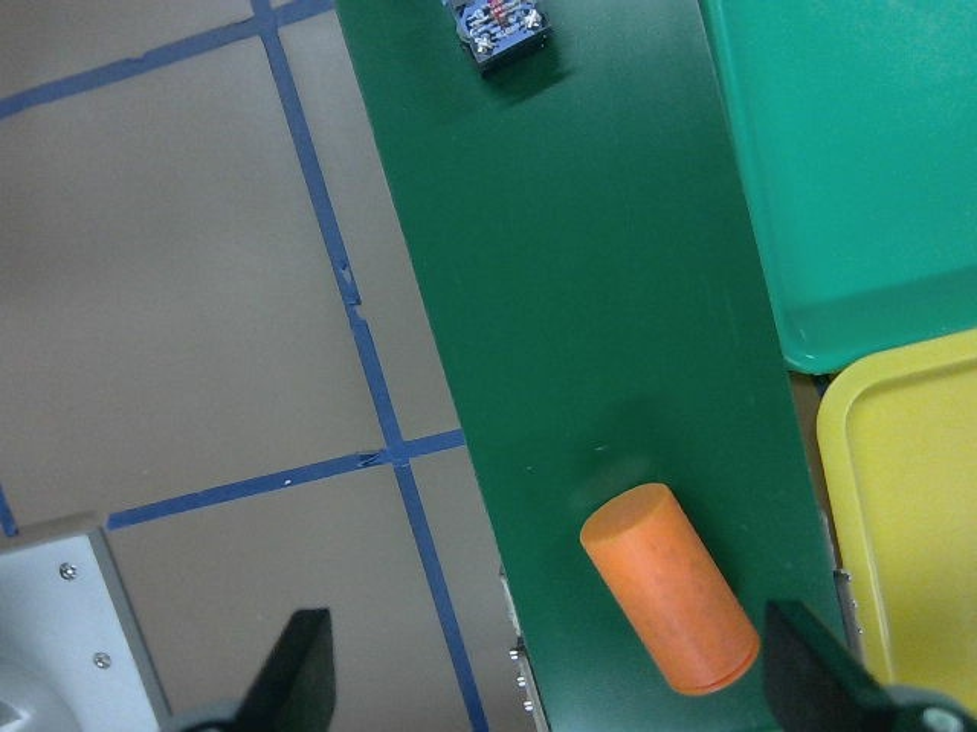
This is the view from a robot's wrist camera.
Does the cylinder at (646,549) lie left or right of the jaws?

Confirmed: right.

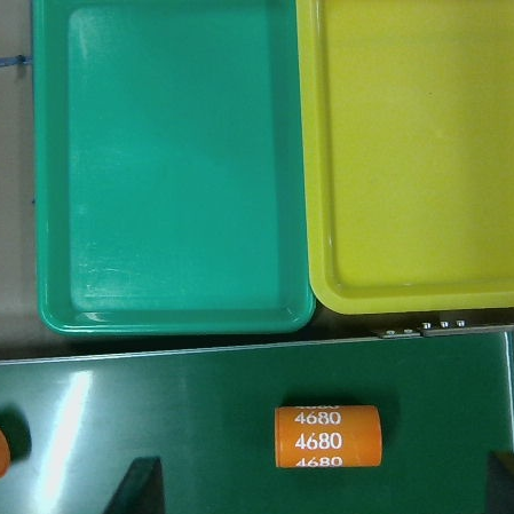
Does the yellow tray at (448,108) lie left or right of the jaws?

Confirmed: right.

